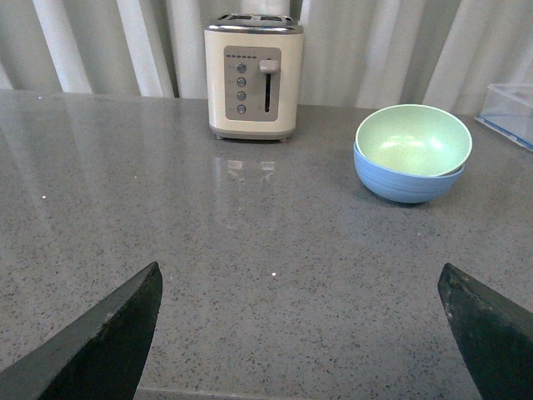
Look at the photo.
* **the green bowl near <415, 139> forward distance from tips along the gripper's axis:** 36 cm
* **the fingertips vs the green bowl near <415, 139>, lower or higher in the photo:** lower
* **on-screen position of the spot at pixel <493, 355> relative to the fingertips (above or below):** below
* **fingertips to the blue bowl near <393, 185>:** 31 cm
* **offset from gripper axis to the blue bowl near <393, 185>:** right by 14 cm; down by 10 cm
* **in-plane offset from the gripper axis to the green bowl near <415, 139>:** right by 20 cm; down by 8 cm
